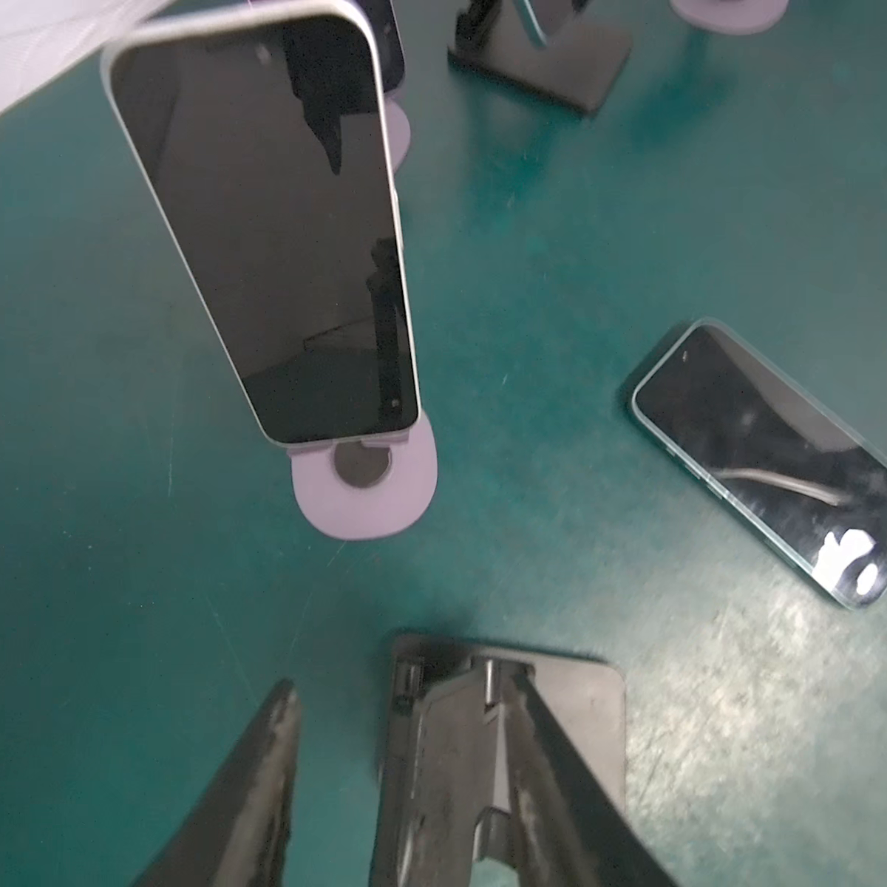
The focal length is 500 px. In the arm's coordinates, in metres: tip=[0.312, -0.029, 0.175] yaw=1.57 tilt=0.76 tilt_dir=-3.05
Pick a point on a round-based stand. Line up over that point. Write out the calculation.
Round-based stand: at (370, 506)
Where the gripper would land: (424, 634)
Offset right in the picture ≈ -0.029 m
Offset up in the picture ≈ 0.062 m
Picture right, in the arm's axes = (cos(yaw), sin(yaw)) = (cos(1.57), sin(1.57)) = (0.001, 1.000)
Picture up, in the arm's axes = (-sin(yaw), cos(yaw)) = (-1.000, 0.001)
Move = offset right × picture right + offset up × picture up = -0.029 × (0.001, 1.000) + 0.062 × (-1.000, 0.001) = (-0.062, -0.029) m
New position = tip + move = (0.312, -0.029) + (-0.062, -0.029) = (0.250, -0.058) m
Distance to move = √((-0.062)² + (-0.029)²) = 0.068 m
Lined up before the move (within 0.02 m)? 0.068 ≥ 0.02, so no
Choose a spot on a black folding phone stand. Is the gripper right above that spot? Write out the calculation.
Black folding phone stand: at (548, 718)
Where the gripper would land: (424, 634)
Offset right in the picture ≈ 0.025 m
Offset up in the picture ≈ 0.002 m
Picture right, in the arm's axes = (cos(yaw), sin(yaw)) = (cos(1.57), sin(1.57)) = (0.001, 1.000)
Picture up, in the arm's axes = (-sin(yaw), cos(yaw)) = (-1.000, 0.001)
Move = offset right × picture right + offset up × picture up = 0.025 × (0.001, 1.000) + 0.002 × (-1.000, 0.001) = (-0.002, 0.025) m
New position = tip + move = (0.312, -0.029) + (-0.002, 0.025) = (0.310, -0.004) m
Distance to move = √((-0.002)² + 0.025²) = 0.025 m
Lined up (within 0.02 m)? 0.025 ≥ 0.02, so no
